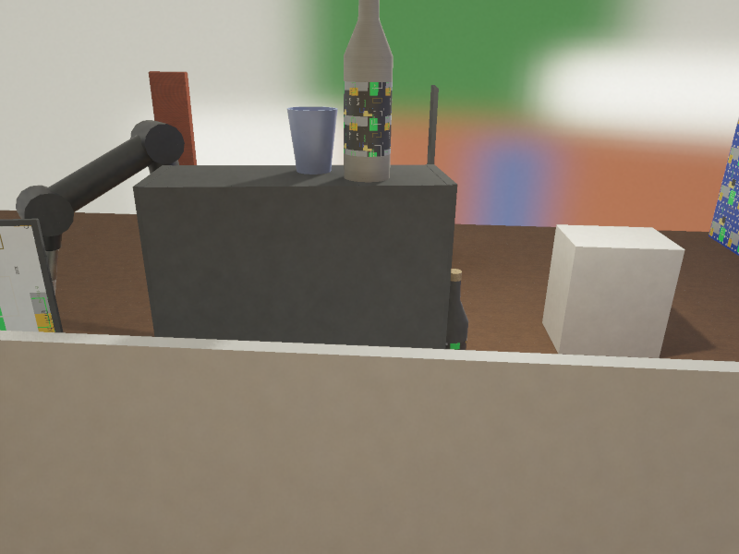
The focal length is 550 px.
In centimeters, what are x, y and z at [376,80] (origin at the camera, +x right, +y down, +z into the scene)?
(1.0, -29.3, 81.7)

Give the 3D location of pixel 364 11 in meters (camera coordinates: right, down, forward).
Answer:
(-0.007, -0.389, 0.802)

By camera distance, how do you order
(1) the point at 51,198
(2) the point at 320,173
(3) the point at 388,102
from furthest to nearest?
1. (1) the point at 51,198
2. (2) the point at 320,173
3. (3) the point at 388,102

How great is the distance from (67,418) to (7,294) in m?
0.39

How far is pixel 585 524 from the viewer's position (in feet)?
1.94

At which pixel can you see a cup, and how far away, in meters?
(312, 138), 0.894 meters

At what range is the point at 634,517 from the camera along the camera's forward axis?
0.58 metres

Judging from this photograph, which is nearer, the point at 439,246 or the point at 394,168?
the point at 439,246

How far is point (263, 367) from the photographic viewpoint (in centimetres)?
54.3

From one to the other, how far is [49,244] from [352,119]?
2.080ft

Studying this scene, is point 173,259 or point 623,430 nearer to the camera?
point 623,430

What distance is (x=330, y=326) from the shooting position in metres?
0.93

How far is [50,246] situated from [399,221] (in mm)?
672

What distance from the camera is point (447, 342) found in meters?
1.17

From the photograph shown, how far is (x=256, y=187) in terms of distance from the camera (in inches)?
32.69

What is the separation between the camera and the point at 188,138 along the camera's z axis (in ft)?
9.05

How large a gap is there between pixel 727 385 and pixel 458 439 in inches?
10.22

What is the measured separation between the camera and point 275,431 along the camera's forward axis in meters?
0.57
